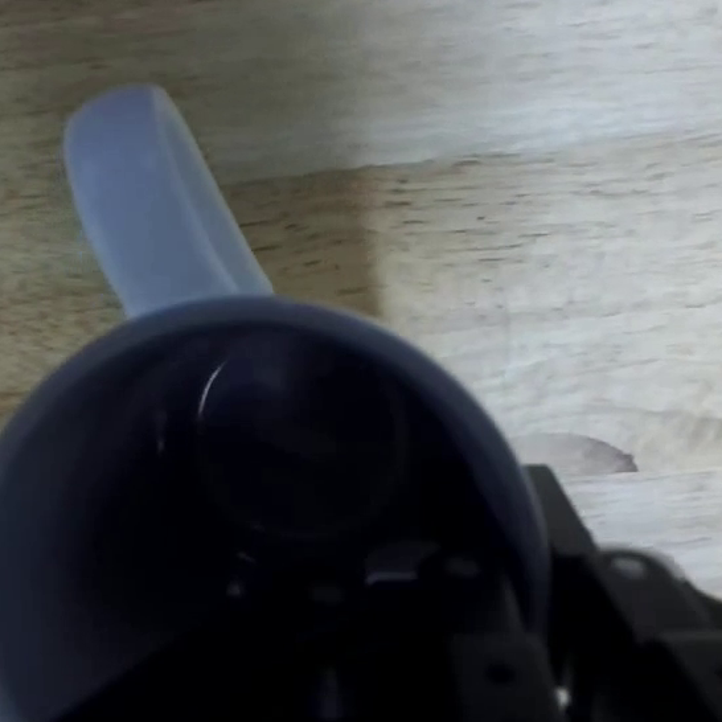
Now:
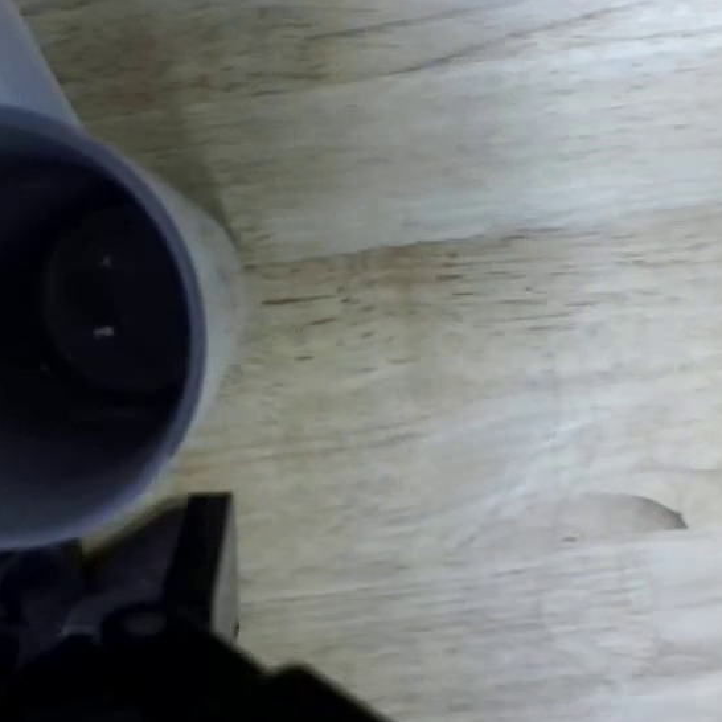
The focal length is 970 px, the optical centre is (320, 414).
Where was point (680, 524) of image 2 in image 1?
[630, 467]
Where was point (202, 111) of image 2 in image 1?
[137, 18]
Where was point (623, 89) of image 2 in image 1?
[586, 4]
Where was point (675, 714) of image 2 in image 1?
hidden
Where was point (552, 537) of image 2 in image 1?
hidden
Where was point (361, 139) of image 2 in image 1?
[307, 53]
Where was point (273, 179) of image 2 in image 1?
[213, 95]
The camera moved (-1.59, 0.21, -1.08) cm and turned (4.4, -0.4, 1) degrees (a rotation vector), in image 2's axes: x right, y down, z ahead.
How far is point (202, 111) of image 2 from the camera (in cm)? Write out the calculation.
Same point in image 1: (137, 18)
Lens distortion: small
Without the rotation = (137, 18) rotated by (-4.4, 0.4, -1) degrees = (143, 106)
Shift in x = 143 - 202 = -59 px
Pixels from centre = 143 - 320 = -177 px
Depth = (focal length · move right - pixels from centre · move ahead) / shift = (970 · (-1.59) - (-177) · (-1.08)) / (-59) = (-1542.3 - 191.16) / (-59) = -1733.46 / (-59) = 29.4 cm
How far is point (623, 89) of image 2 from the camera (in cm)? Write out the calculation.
Same point in image 1: (586, 4)
Lens distortion: small
Without the rotation = (586, 4) rotated by (-4.4, 0.4, -1) degrees = (579, 84)
Shift in x = 579 - 623 = -44 px
Pixels from centre = 579 - 320 = 259 px
Depth = (focal length · move right - pixels from centre · move ahead) / shift = (970 · (-1.59) - 259 · (-1.08)) / (-44) = (-1542.3 - (-279.72)) / (-44) = -1262.58 / (-44) = 28.7 cm
